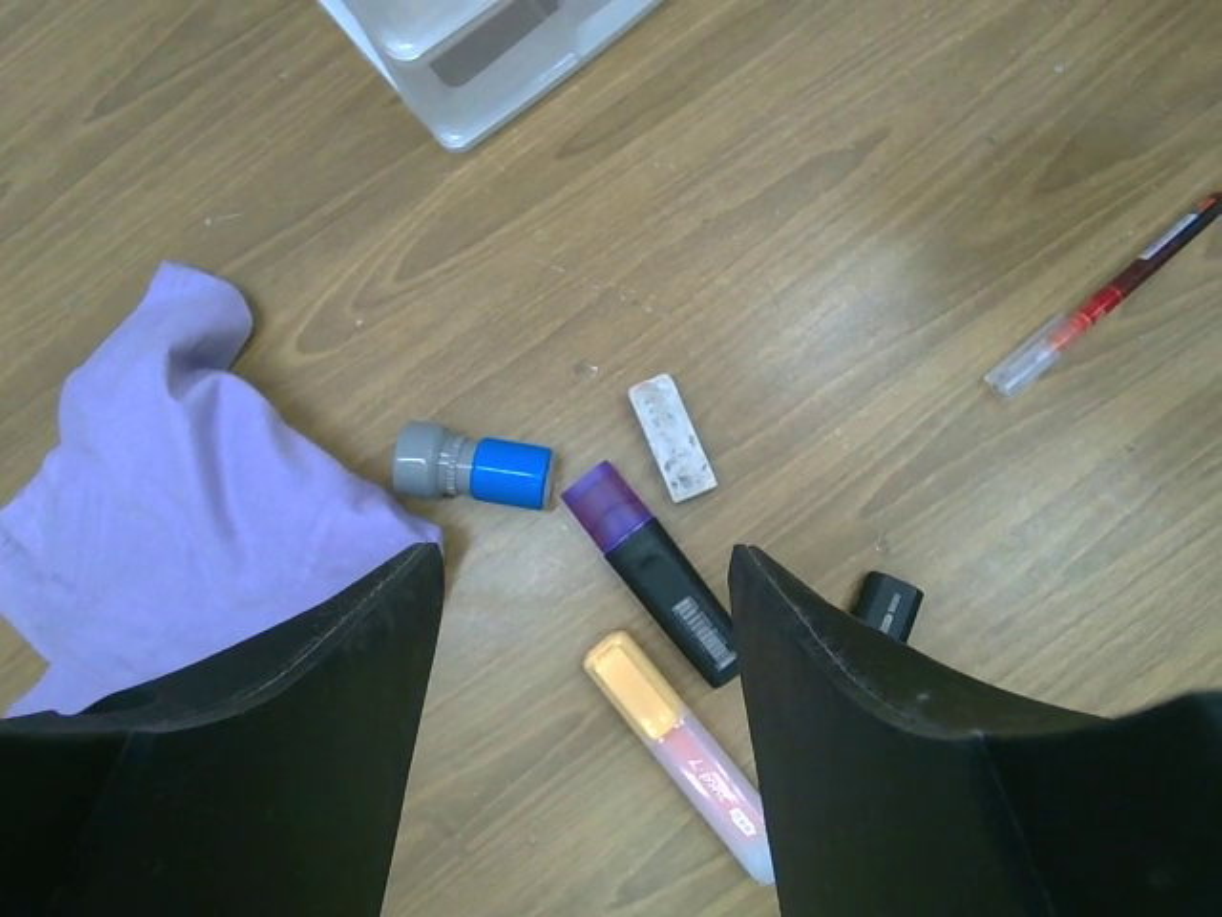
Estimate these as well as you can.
Q1. How broad is the purple-capped black marker? Answer in inches. Answer in JSON.
A1. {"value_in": 1.0}

Q2. What's the span of the purple-capped black marker along its longest direction? Answer in inches. Answer in JSON.
A2. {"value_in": 4.1}

Q3. At what distance from the camera does the purple cloth appear? Answer in inches. Answer in JSON.
A3. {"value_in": 12.0}

